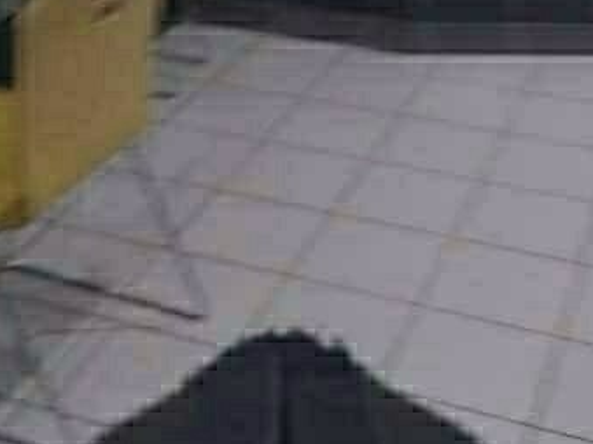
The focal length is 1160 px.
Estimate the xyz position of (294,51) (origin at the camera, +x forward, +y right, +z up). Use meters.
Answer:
(3.326, -0.006, 0.480)

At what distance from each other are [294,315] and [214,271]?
0.219m

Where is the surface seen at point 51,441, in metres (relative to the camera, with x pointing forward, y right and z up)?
(1.891, -0.405, -0.362)

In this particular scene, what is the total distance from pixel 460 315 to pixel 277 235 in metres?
0.462

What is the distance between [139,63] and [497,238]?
940 millimetres

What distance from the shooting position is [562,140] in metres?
2.838

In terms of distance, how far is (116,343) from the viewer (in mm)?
2129

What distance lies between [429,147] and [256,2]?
95.8 centimetres

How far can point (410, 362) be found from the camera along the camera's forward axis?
6.821 feet

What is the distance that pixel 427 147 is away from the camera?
280.9 centimetres

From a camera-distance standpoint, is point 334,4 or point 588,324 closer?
point 588,324

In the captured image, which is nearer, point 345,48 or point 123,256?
point 123,256

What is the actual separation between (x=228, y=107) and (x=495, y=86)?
28.16 inches

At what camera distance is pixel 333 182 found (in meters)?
2.653

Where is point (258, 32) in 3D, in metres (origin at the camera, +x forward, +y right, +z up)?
(3.456, -0.113, 0.554)

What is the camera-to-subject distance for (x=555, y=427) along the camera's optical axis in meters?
1.919

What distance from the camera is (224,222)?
249.9 cm

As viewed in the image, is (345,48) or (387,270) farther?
(345,48)

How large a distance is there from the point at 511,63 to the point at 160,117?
1002 millimetres

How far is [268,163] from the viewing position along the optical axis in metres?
2.737

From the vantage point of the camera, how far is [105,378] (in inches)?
80.14
